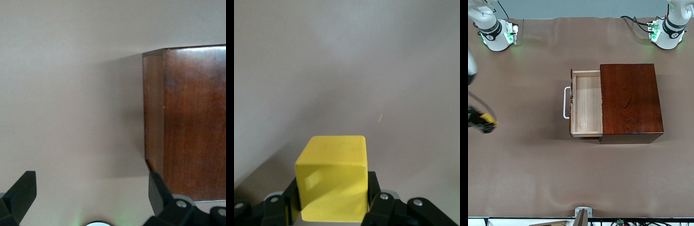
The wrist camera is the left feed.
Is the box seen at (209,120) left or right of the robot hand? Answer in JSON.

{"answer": "right"}

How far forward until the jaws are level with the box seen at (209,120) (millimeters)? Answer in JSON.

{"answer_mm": 227}

